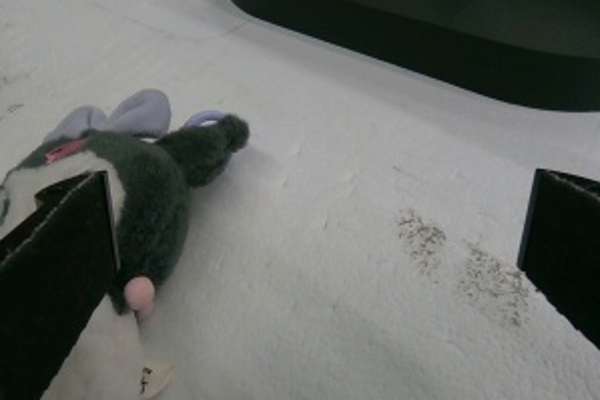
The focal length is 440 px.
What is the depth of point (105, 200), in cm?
9.0
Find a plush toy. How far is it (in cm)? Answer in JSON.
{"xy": [157, 161], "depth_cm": 14.0}
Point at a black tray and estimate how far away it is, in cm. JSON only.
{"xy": [540, 15], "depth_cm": 26.2}
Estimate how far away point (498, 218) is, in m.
0.168
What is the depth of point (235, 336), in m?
0.145
